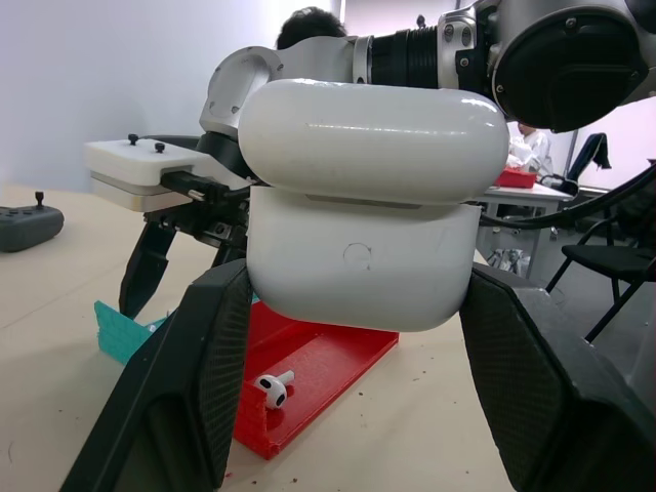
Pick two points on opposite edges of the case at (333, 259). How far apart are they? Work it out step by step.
Real size ≈ 4.9 cm
Edges: (247, 252), (470, 271)
Apparent size = √((470 - 247)² + (271 - 252)²) = 224 px
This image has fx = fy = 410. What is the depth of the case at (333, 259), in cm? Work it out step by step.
Depth = focal length · real size / apparent size = 410 · 4.9 / 224 = 9.0 cm
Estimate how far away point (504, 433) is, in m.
0.072
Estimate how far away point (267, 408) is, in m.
0.228
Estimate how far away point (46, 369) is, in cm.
25.1
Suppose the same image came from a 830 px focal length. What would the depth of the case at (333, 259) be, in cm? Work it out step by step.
Depth = focal length · real size / apparent size = 830 · 4.9 / 224 = 18.2 cm
